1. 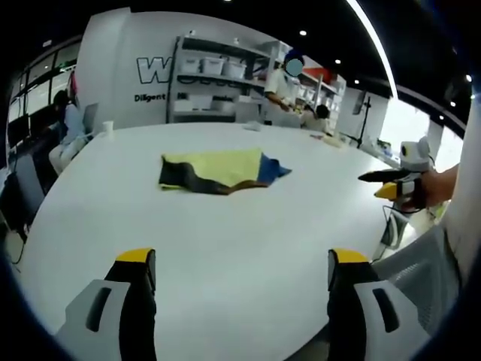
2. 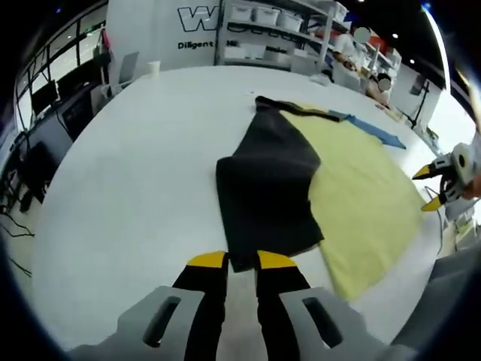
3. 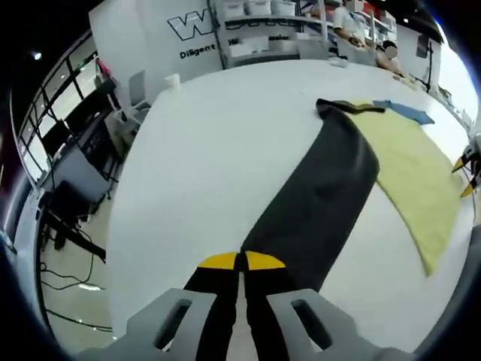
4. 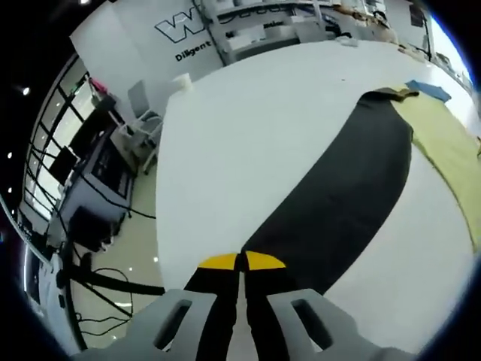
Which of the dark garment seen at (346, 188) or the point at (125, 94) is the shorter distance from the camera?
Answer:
dark garment seen at (346, 188)
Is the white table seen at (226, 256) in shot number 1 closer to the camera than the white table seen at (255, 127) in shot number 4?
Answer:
Yes
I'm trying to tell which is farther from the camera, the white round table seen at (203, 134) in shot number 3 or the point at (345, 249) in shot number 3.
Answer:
white round table seen at (203, 134) in shot number 3
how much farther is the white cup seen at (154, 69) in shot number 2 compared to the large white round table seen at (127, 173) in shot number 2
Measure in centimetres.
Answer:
38
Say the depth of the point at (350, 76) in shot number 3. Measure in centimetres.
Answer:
49
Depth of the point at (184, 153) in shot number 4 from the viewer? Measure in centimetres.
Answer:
30
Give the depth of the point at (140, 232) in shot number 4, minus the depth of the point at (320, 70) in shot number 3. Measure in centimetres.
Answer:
70
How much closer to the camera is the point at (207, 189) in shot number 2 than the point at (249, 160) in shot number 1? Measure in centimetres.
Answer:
35
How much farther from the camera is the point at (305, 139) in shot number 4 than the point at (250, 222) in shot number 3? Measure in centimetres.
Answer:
5
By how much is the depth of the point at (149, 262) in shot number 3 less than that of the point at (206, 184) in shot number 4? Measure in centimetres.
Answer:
8
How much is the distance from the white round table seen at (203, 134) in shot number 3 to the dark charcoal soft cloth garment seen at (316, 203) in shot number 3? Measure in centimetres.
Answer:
24
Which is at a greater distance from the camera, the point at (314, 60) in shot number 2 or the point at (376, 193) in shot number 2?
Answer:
point at (314, 60) in shot number 2
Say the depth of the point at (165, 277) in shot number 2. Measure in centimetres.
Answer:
10
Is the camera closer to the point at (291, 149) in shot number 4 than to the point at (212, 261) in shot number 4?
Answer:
No
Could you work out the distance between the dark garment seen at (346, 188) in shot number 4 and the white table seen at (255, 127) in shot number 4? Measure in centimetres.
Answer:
18
